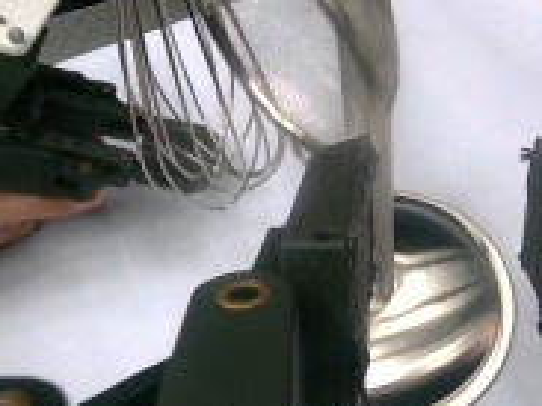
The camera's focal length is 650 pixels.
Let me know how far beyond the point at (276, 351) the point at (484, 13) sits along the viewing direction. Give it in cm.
42.0 centimetres
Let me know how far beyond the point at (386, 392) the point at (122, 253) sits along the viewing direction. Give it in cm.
8.0 centimetres
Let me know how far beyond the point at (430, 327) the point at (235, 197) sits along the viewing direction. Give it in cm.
7.2 centimetres
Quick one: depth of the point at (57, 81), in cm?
36.3 centimetres
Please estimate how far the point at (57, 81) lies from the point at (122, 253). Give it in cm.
10.4 centimetres
